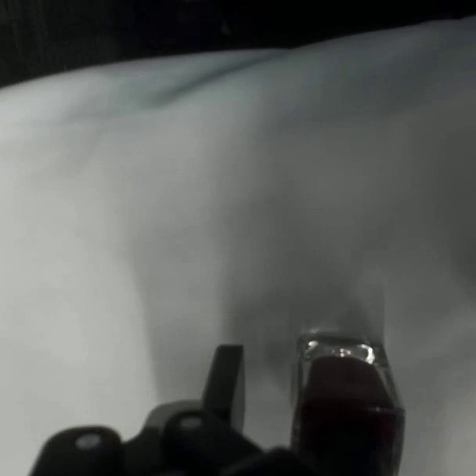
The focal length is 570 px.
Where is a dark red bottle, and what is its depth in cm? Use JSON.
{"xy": [347, 414], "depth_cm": 13.6}
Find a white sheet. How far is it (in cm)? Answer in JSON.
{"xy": [5, 352], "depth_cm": 18.2}
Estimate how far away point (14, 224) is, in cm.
17.2
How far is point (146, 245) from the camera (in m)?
0.172
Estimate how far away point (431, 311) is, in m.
0.175
